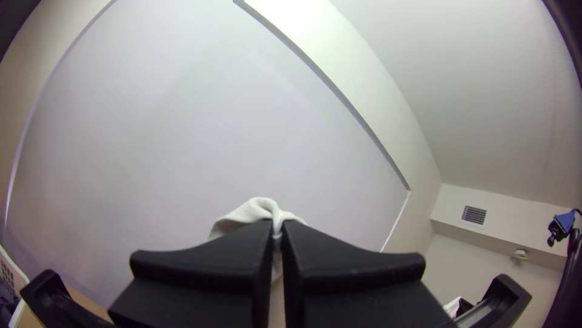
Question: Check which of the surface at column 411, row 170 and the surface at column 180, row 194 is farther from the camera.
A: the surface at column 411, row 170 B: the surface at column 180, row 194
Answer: A: the surface at column 411, row 170

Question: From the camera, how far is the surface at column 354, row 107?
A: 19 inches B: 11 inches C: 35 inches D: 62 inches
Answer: C: 35 inches

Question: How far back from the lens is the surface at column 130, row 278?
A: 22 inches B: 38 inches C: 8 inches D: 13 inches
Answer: A: 22 inches

